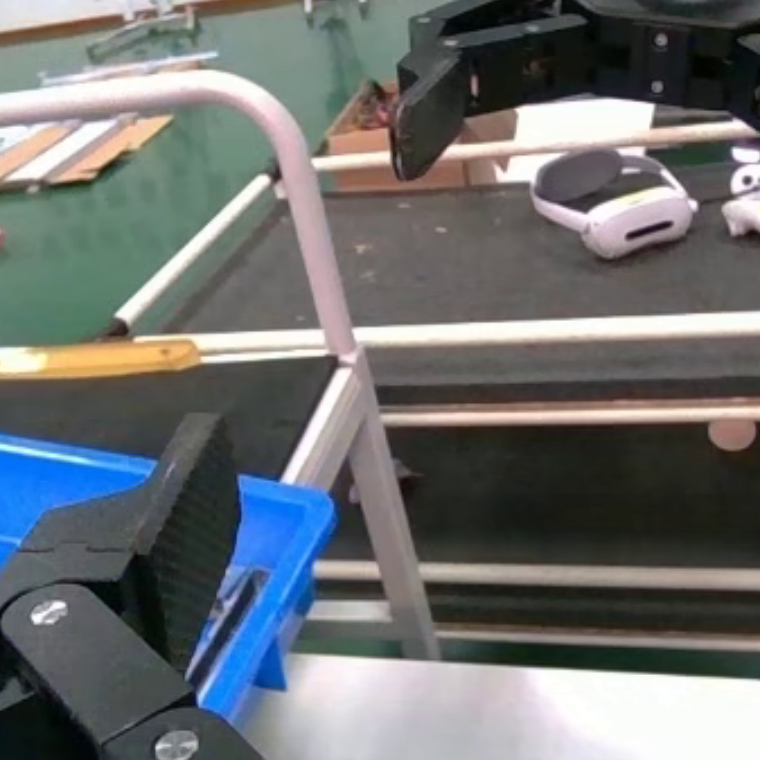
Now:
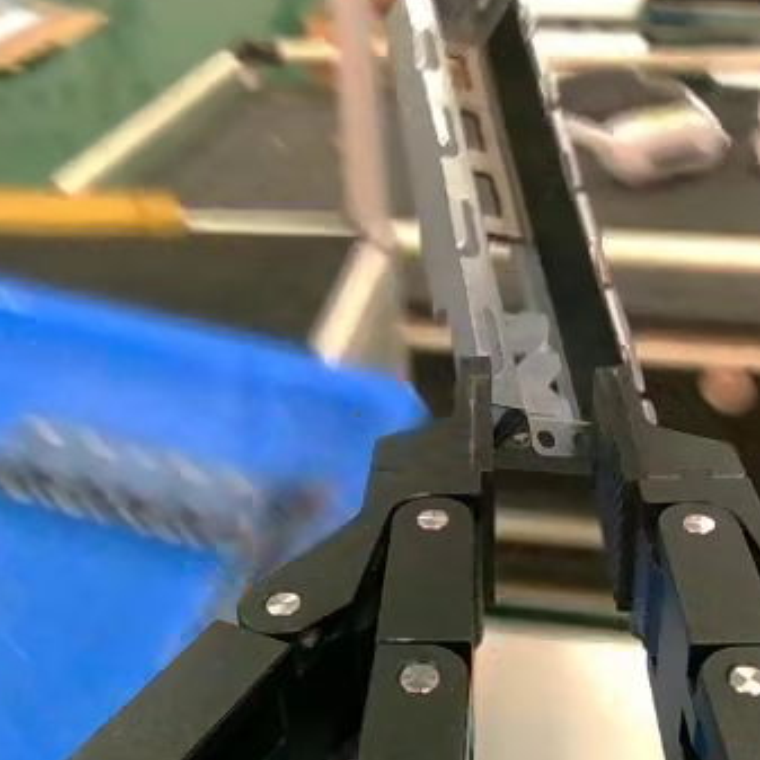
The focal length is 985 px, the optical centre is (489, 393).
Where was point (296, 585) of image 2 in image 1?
on the gripper
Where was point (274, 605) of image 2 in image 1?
on the gripper
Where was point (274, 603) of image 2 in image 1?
on the gripper
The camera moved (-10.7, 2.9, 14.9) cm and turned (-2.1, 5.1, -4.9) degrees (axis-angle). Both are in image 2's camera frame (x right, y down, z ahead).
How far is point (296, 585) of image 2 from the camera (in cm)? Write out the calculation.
Match in image 1: it moves with the camera, so can't triangulate
Depth: about 11.0 cm
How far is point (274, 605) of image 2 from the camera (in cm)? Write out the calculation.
Match in image 1: it moves with the camera, so can't triangulate
Depth: about 10.6 cm
